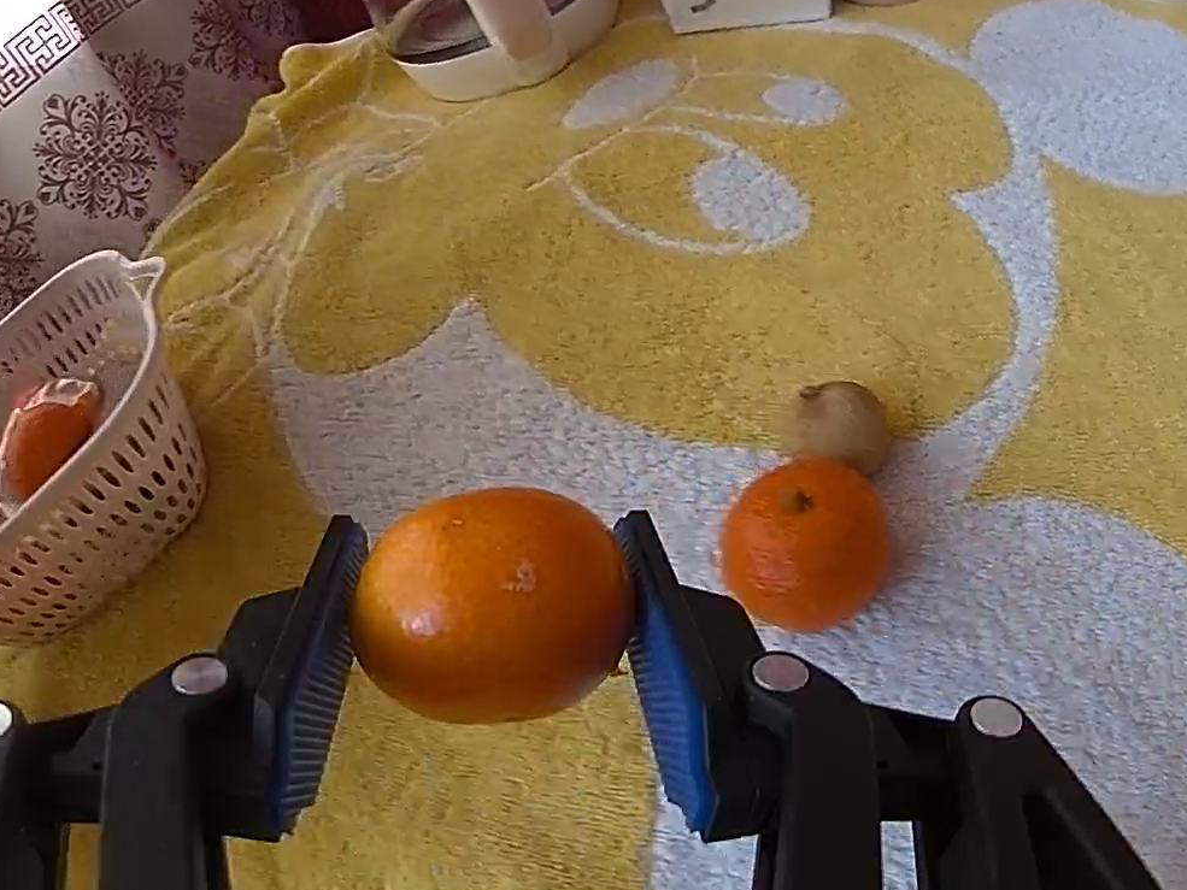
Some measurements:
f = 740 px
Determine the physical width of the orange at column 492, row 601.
1.5 in
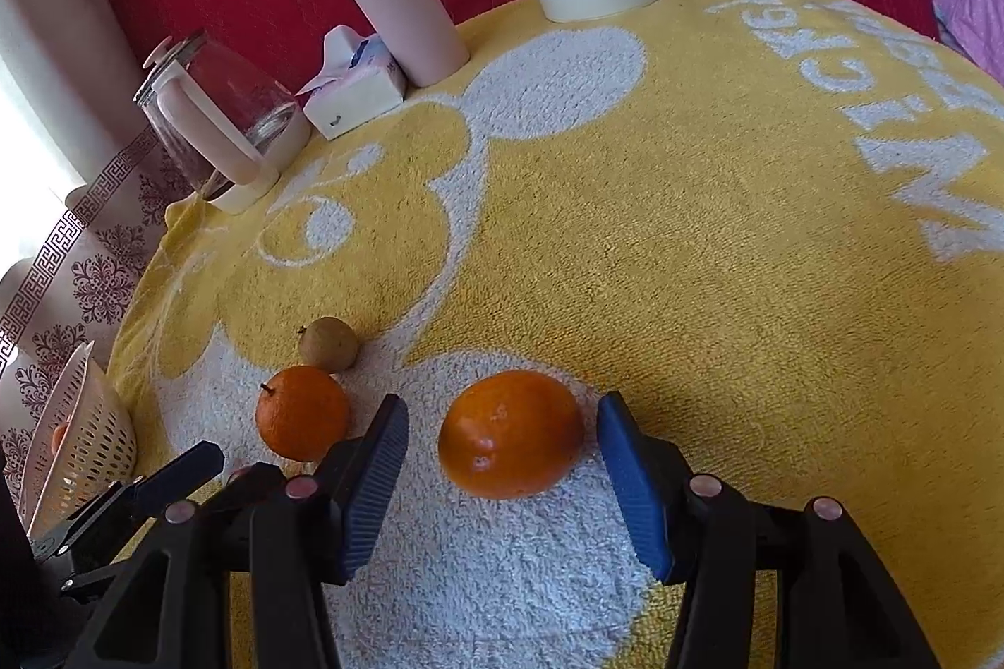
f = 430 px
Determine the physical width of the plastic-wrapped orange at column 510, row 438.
1.6 in
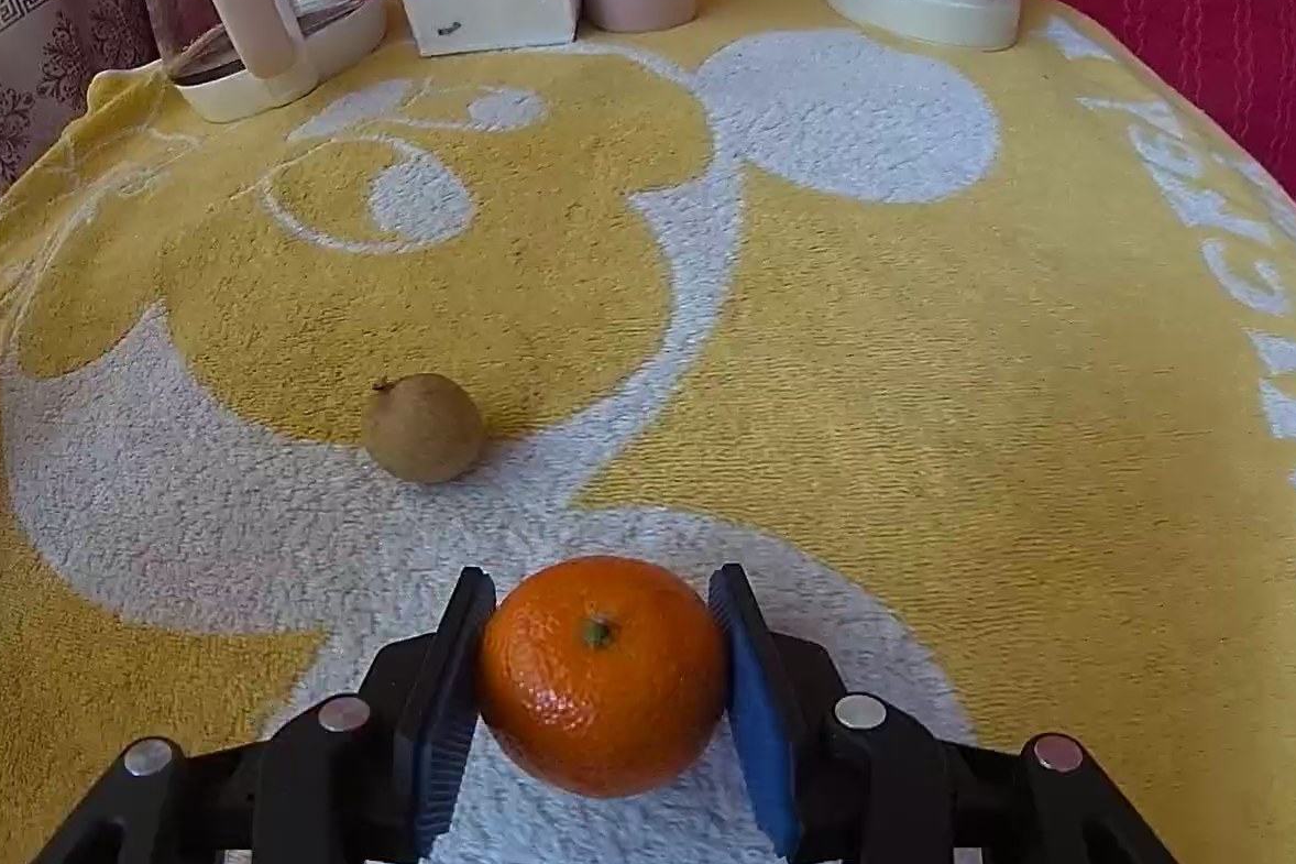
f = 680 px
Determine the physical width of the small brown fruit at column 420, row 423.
1.1 in
